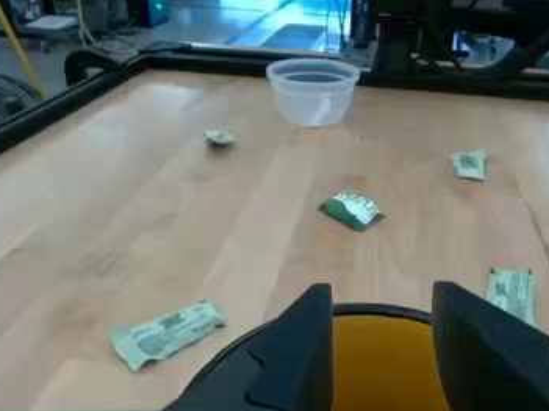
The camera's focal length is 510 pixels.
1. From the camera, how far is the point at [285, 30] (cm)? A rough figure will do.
461 cm.
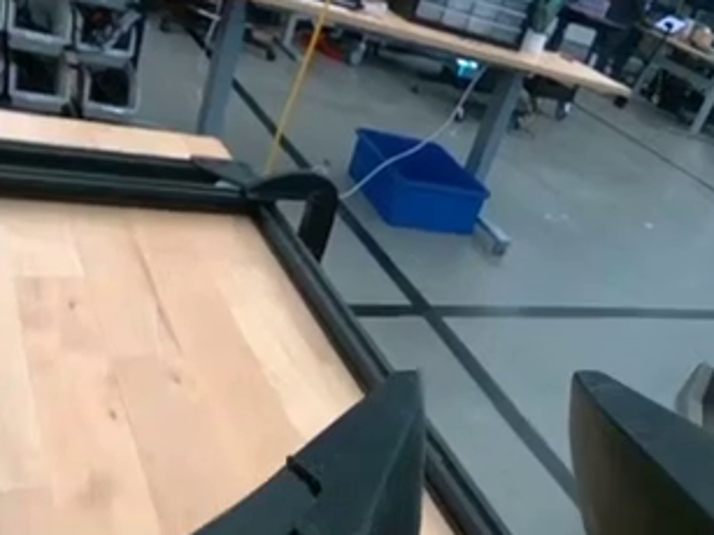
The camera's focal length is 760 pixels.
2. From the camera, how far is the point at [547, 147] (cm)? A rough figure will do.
473 cm.
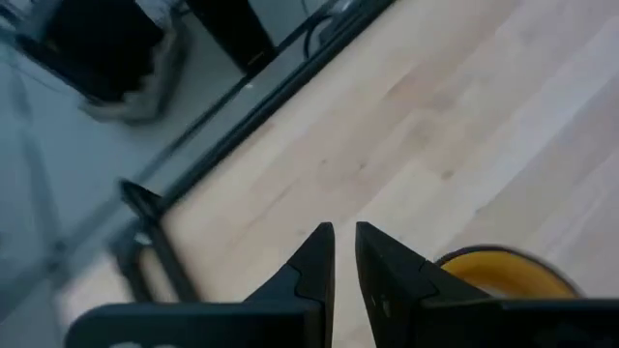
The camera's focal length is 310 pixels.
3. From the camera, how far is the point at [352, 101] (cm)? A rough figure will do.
44 cm.
